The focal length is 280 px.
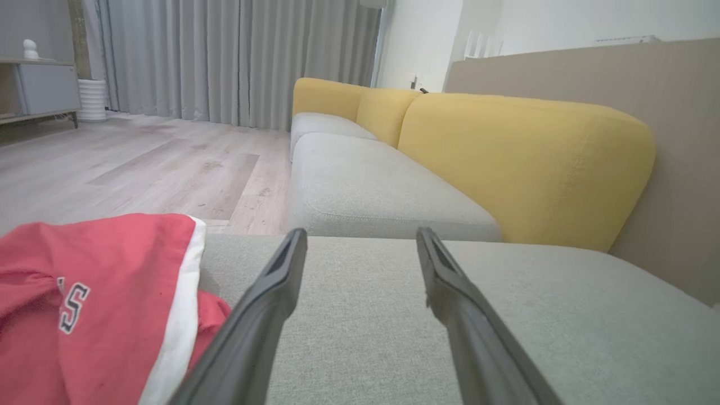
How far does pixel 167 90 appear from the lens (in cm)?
297.9

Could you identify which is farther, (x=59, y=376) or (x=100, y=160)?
(x=100, y=160)

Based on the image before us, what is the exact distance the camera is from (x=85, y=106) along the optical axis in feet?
7.323

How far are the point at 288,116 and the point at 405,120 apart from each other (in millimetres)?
2216

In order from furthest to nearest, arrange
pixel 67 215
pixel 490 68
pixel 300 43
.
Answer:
1. pixel 300 43
2. pixel 490 68
3. pixel 67 215

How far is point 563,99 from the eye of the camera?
0.995 metres

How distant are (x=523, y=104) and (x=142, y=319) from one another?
1.028 meters

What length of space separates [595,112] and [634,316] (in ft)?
1.743

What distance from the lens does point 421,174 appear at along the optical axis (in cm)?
100.8

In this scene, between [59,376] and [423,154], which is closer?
[59,376]

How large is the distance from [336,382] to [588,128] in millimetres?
789

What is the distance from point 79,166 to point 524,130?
2105mm

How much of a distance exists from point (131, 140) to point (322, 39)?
2248mm

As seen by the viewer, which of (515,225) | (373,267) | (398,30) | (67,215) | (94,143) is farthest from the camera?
(398,30)

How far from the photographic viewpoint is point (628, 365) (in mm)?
277

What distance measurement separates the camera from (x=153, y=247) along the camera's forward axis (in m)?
0.212

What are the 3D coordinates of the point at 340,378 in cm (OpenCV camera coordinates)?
(-1.6, 13.1, 21.7)

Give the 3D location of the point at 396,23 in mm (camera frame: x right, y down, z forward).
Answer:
(353, -1885, 2673)

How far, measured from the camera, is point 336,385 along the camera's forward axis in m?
0.212

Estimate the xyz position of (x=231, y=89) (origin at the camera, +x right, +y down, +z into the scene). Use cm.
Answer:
(-148.0, -143.8, 312.0)

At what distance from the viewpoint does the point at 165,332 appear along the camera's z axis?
173 millimetres

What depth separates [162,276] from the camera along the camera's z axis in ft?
0.676

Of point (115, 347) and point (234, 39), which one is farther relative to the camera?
point (234, 39)
